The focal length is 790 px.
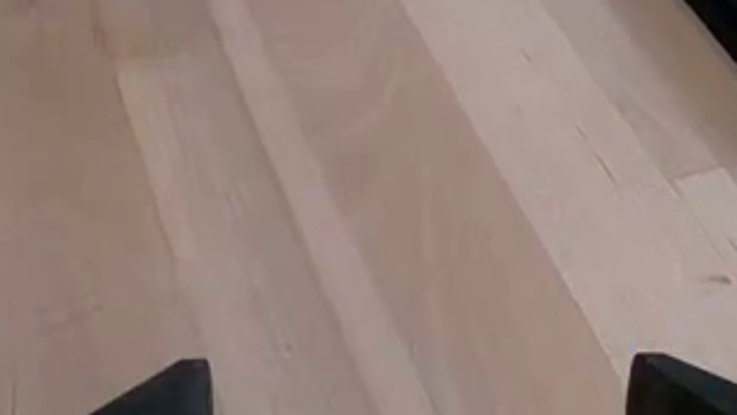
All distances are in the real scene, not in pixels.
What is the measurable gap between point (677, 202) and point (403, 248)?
0.083 m

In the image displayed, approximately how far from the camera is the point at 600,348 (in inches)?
7.77

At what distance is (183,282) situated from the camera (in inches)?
7.52

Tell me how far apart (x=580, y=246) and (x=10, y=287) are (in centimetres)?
14.6

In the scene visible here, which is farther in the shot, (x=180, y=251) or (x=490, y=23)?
(x=490, y=23)

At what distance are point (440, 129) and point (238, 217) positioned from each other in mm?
66

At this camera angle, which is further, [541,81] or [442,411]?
[541,81]

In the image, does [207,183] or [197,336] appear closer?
[197,336]

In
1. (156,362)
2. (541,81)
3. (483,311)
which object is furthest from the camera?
(541,81)

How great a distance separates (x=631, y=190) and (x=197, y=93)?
12.7 centimetres

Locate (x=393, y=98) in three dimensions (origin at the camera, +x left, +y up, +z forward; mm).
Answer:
(-7, 32, 237)

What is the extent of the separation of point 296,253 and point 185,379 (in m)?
0.105

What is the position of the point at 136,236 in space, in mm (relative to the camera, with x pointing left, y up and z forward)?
(58, -8, 197)

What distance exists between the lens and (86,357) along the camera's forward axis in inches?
6.94

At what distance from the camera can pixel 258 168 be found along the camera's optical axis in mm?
215

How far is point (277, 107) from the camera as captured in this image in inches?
8.98

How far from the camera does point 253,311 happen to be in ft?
0.621

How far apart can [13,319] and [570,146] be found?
15.9cm

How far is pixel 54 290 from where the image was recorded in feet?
0.607

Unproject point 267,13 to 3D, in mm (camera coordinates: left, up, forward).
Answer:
(31, 60, 250)

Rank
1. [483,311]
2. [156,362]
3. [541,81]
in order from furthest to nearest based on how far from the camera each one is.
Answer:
[541,81]
[483,311]
[156,362]

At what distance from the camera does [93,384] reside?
0.567ft

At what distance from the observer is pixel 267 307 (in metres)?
0.191
